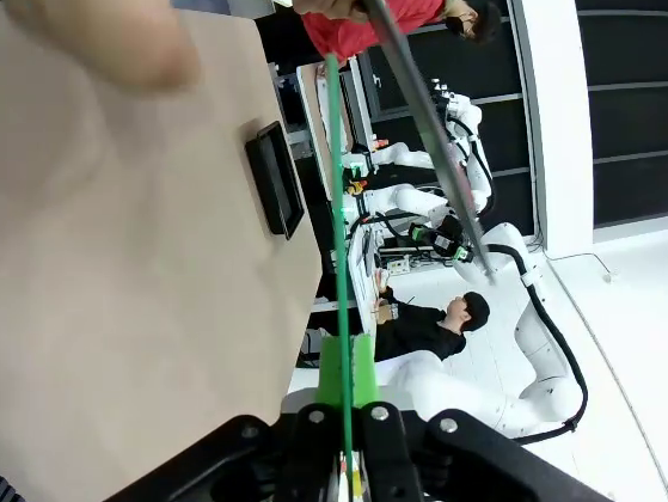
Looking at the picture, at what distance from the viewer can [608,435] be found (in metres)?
2.421

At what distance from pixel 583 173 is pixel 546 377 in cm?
407.5

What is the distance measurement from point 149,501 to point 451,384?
90.0 cm

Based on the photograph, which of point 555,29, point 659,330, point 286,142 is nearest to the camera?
point 286,142

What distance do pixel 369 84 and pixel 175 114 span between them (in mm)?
3990

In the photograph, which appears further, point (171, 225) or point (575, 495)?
point (171, 225)

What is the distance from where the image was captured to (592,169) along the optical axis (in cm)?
426.2

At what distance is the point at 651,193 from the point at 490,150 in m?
2.211

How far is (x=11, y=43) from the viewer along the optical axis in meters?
0.223

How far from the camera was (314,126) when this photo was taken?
178.6cm

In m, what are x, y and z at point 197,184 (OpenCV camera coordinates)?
(-0.164, -0.079, 0.499)

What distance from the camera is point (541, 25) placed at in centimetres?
355.4

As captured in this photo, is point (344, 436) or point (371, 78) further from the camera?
point (371, 78)

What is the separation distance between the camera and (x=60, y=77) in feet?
0.913

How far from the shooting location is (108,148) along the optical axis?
13.36 inches

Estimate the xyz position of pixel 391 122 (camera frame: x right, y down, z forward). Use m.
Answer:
(0.601, -1.358, 4.412)

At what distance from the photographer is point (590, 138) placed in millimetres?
4101

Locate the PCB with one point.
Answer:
(341, 226)
